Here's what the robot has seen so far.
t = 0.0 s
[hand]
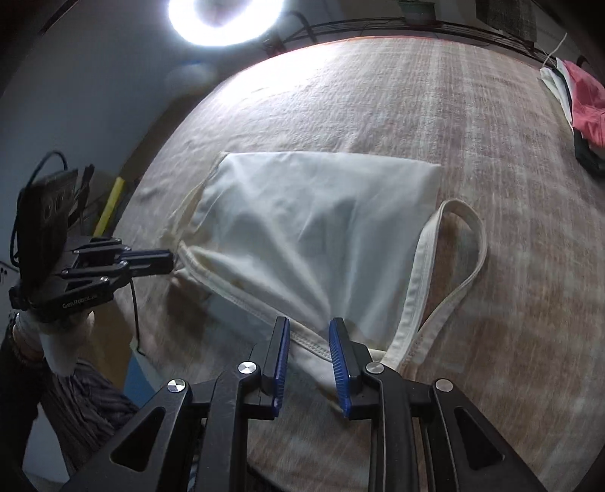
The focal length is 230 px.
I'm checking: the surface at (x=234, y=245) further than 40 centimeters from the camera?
No.
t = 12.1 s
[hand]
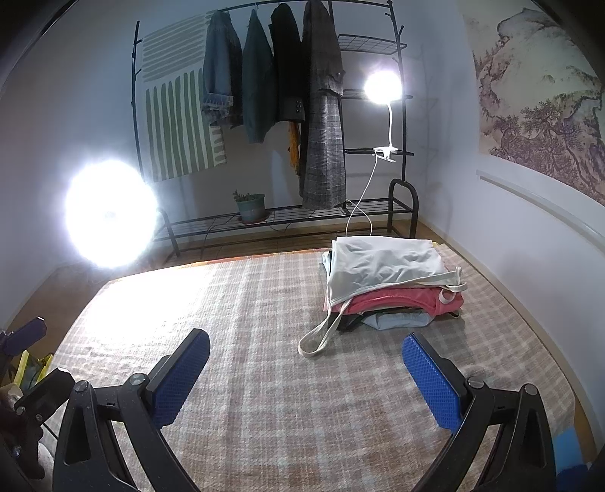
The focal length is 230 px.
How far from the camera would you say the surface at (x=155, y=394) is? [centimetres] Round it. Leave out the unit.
6
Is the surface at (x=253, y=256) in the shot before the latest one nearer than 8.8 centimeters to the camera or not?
No.
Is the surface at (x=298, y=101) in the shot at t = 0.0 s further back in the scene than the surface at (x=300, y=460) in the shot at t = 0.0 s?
Yes.
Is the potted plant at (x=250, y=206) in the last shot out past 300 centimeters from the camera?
No.
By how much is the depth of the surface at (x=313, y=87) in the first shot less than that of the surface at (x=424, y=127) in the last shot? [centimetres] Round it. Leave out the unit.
102
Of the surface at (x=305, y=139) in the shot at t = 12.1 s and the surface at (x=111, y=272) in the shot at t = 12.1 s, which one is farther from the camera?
surface at (x=305, y=139) in the shot at t = 12.1 s
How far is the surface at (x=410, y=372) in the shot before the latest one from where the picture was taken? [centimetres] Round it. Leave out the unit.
10
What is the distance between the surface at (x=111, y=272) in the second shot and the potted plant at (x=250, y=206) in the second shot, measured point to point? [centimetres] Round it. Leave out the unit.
72
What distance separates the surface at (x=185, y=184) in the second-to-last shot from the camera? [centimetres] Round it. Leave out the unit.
27
